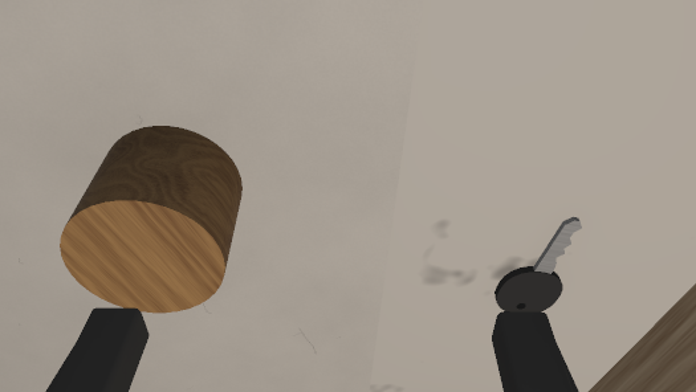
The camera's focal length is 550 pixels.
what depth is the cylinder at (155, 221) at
154 millimeters
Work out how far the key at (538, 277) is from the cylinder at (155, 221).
151 millimeters
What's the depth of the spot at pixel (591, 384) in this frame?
279 millimeters
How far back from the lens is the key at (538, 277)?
223 millimeters
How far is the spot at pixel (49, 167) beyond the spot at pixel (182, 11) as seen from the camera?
34 millimeters
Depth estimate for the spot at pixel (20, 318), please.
238 millimeters
